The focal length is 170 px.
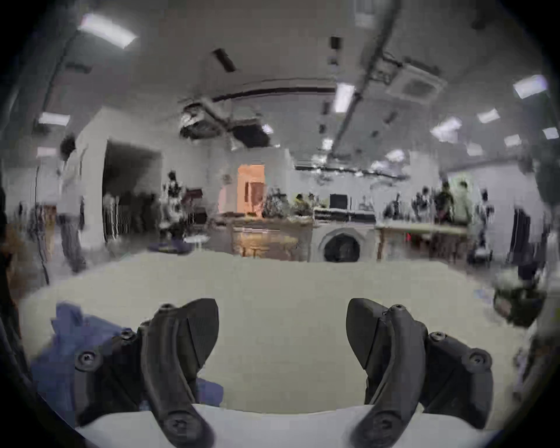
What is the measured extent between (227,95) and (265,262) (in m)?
4.407

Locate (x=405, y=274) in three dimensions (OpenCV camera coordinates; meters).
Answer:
(0.663, 0.264, 0.695)

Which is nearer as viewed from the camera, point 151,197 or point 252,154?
point 151,197

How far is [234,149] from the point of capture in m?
6.315

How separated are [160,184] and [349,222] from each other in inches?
191.78

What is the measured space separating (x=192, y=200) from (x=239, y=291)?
5.338m

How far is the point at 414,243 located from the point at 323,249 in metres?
3.428

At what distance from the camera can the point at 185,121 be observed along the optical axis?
172.49 inches

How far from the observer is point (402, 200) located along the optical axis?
535.5 centimetres

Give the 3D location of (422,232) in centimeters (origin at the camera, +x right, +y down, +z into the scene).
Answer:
(142.1, 8.2, 126.8)

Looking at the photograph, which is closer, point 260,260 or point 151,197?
point 260,260

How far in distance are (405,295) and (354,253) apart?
0.949m

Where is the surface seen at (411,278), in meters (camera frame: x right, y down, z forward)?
(0.664, 0.272, 0.643)

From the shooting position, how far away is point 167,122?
3.668 m

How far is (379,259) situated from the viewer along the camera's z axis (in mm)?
1422

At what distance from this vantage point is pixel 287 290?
1.985 feet

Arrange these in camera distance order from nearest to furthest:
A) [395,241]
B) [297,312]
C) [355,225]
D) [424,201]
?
1. [297,312]
2. [355,225]
3. [424,201]
4. [395,241]

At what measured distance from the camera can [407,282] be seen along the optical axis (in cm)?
60.7

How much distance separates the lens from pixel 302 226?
154.5 centimetres

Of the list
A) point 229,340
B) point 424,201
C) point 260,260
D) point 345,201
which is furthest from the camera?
point 345,201

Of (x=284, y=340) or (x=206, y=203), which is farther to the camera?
(x=206, y=203)

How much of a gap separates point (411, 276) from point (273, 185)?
5979 millimetres

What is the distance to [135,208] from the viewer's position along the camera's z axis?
11.252ft
